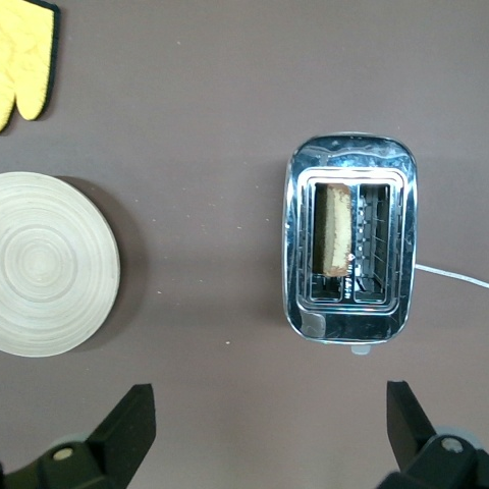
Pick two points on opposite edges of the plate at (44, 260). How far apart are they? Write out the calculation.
Actual span ~ 29.9 cm
Endpoints: (44, 175), (44, 356)
Apparent span = 356 - 175 = 181 px
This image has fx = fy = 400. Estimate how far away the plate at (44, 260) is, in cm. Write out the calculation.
Distance = focal length * actual span / apparent span = 400 * 29.9 / 181 = 66.1 cm
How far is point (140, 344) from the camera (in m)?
0.675
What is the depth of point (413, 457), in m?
0.114
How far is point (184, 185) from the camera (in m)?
0.642
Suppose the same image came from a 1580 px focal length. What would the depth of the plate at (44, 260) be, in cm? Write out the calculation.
Distance = focal length * actual span / apparent span = 1580 * 29.9 / 181 = 261.0 cm
